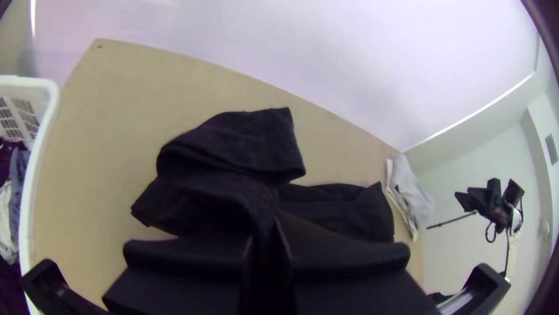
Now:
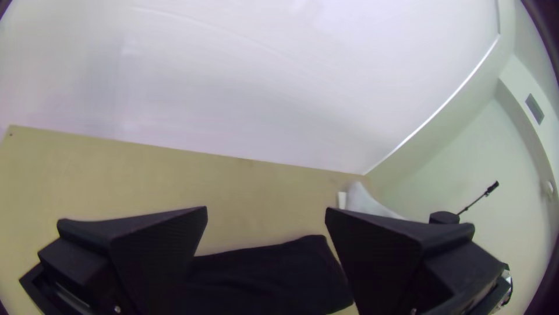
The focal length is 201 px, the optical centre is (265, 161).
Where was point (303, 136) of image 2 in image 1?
[364, 106]
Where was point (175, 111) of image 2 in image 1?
[278, 60]
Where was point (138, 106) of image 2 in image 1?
[246, 48]
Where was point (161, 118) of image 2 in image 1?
[263, 63]
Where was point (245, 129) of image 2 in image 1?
[326, 89]
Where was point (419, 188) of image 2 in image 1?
[436, 183]
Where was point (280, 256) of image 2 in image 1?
[357, 192]
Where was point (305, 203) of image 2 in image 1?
[367, 159]
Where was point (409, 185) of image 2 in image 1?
[428, 178]
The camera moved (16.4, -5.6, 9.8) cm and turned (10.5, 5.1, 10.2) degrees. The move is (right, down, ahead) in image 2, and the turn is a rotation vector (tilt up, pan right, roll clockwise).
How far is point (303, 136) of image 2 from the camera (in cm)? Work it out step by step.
In image 1: (364, 106)
Lens distortion: too large to triangulate
Depth ≈ 66.0 cm
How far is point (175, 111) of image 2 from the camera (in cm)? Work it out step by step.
In image 1: (278, 60)
Lens distortion: too large to triangulate
Depth ≈ 43.6 cm
